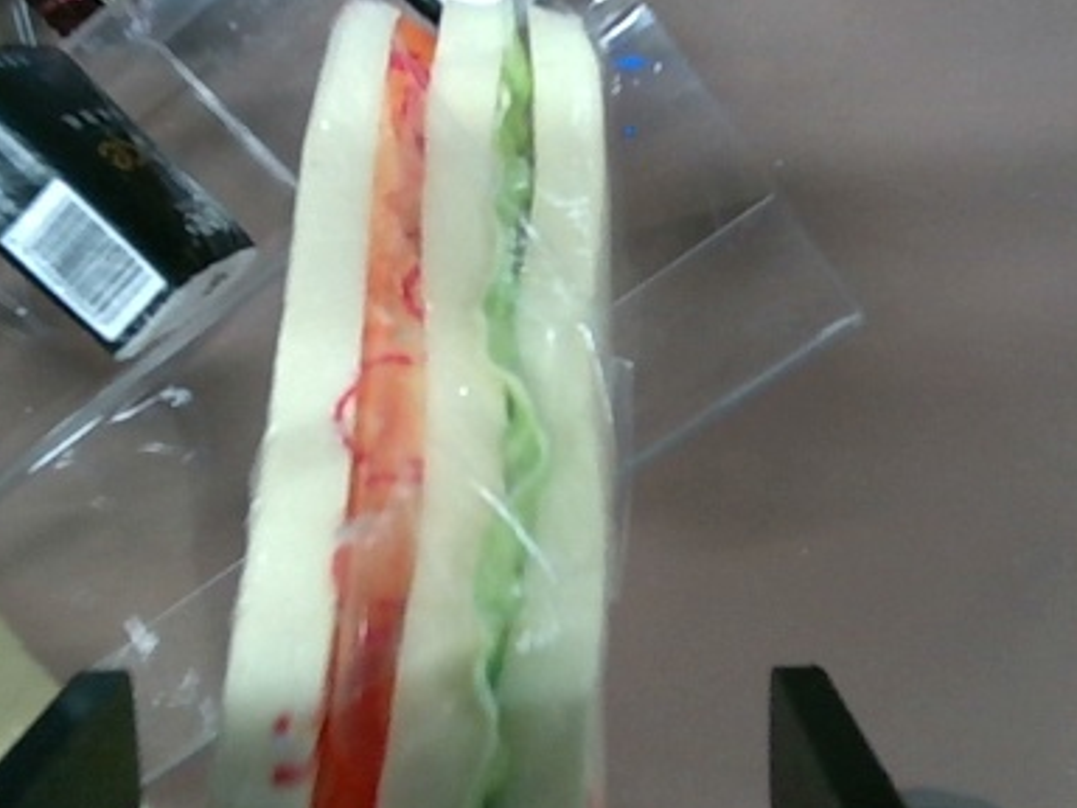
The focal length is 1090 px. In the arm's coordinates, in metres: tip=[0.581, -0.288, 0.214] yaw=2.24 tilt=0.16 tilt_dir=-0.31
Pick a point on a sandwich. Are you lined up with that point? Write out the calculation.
Sandwich: pixel (402, 798)
Going straight down, the gripper lands at: (463, 678)
Error right in the image ~ -0.002 m
Error up in the image ~ -0.003 m
Image right, in the arm's axes = (cos(yaw), sin(yaw)) = (cos(2.24), sin(2.24)) = (-0.620, 0.784)
Image up, in the arm's axes = (-sin(yaw), cos(yaw)) = (-0.784, -0.620)
Move = error right * image right + error up * image up = -0.002 * (-0.620, 0.784) + (-0.003) * (-0.784, -0.620) = (0.004, 0.000) m
New position = tip + move = (0.581, -0.288) + (0.004, 0.000) = (0.585, -0.288) m
Distance to move = sqrt(0.004**2 + 0.000**2) = 0.004 m
Lined up (within 0.02 m)? 0.004 < 0.02, so yes
